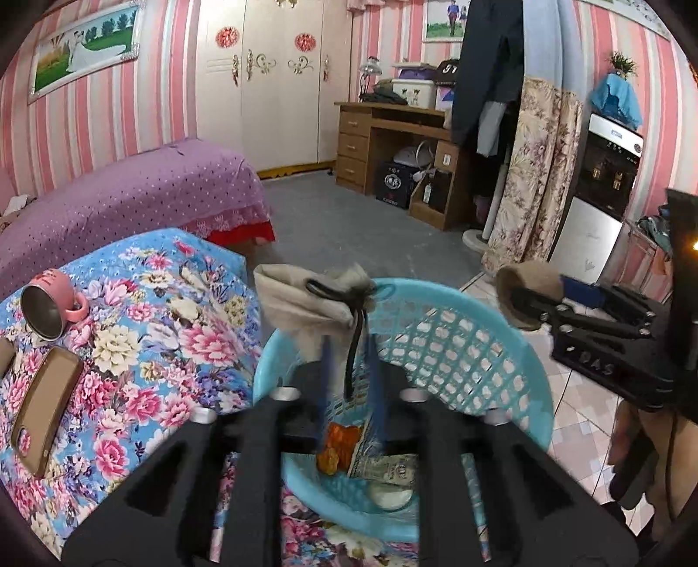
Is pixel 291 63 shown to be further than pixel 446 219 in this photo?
Yes

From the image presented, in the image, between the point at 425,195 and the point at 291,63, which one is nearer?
the point at 425,195

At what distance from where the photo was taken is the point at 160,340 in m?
0.20

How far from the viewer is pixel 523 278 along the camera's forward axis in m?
0.17

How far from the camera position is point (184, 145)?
1.40 meters

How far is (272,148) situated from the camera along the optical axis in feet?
7.31

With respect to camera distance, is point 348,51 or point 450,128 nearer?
point 450,128

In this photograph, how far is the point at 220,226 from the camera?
936 mm

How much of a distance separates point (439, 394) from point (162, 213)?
3.178 feet

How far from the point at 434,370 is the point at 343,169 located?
6.886 feet

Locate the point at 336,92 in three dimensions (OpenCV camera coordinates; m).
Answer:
(-0.124, -1.894, 2.287)

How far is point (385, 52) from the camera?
1866 mm

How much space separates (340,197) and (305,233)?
0.65 meters

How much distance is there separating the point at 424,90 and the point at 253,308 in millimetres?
1966

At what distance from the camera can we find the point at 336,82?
2.22 m

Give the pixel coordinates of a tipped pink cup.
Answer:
[50,301]

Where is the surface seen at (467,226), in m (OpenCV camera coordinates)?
(0.800, -0.346, 1.669)

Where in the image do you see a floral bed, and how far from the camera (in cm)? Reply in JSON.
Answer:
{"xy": [144, 332], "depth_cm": 19.8}

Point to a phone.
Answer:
(46,410)

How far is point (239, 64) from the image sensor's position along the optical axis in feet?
5.21
